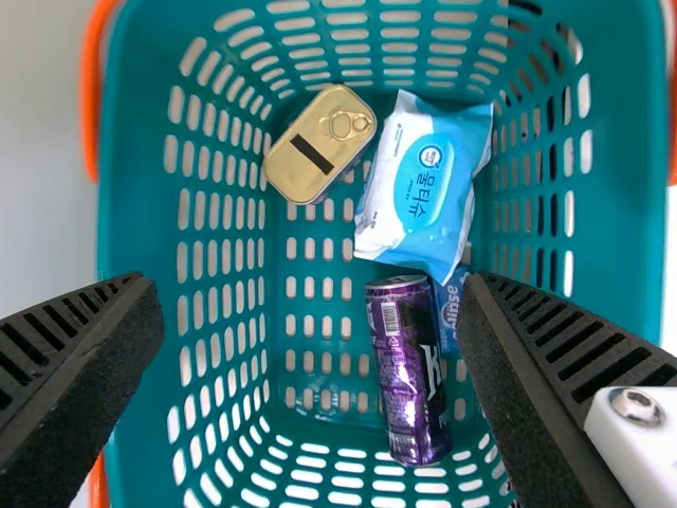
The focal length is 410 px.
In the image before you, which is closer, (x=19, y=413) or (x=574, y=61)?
(x=19, y=413)

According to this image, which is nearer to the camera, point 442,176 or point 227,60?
point 227,60

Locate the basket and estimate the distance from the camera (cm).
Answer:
[139,238], 21.5 cm

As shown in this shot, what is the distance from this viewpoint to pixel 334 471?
344 mm

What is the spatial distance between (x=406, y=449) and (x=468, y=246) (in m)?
0.177

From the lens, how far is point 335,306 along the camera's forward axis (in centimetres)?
38.9

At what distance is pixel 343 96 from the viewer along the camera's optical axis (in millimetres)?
329

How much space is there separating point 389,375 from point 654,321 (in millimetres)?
200

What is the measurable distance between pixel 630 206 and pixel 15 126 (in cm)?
36.1

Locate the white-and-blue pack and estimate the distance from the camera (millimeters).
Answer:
(417,186), 329 millimeters

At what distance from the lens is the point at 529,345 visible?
0.279 feet

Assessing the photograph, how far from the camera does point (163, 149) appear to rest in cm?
23.1

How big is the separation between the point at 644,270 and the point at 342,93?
0.240 m

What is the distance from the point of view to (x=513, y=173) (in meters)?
0.301

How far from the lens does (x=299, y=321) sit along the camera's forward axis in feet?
1.297

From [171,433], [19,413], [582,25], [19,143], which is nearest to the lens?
[19,413]

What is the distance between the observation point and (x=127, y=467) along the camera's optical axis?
0.214 meters

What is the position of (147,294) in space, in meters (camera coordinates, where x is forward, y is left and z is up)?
(0.108, 0.050, -0.012)

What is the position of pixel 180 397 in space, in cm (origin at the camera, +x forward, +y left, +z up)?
(25.9, 10.0, -9.5)
